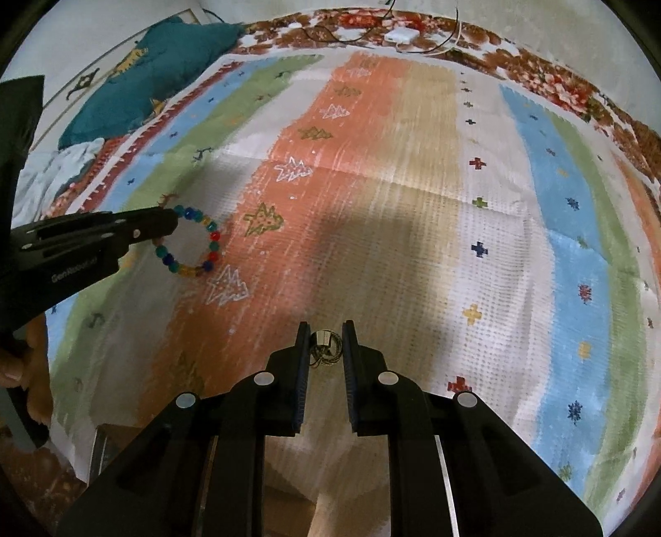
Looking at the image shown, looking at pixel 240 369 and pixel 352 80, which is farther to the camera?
pixel 352 80

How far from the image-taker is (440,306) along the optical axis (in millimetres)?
174

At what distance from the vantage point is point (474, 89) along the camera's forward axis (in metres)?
0.33

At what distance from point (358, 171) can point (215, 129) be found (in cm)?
23.9

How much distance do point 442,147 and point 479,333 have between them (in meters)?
0.21

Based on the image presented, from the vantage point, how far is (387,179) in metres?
0.23

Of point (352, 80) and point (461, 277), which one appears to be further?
point (352, 80)

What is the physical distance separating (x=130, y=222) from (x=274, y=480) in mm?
190

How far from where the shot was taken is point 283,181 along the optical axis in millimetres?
244

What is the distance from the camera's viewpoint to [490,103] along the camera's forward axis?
30.7 centimetres

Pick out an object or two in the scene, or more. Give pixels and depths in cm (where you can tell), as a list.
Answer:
- cloth (414, 247): 19.8 cm
- small metal ring (326, 343)
- bracelet (194, 243)

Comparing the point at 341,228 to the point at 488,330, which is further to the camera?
the point at 341,228

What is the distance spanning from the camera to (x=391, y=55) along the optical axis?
40.0 centimetres

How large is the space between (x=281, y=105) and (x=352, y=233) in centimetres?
26.0

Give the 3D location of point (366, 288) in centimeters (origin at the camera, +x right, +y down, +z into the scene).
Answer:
(2.6, 1.5, 18.7)

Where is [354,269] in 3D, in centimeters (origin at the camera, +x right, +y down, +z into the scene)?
(1.8, 0.1, 19.4)

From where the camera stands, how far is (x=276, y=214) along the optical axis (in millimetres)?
225

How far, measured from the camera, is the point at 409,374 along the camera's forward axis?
6.12 inches
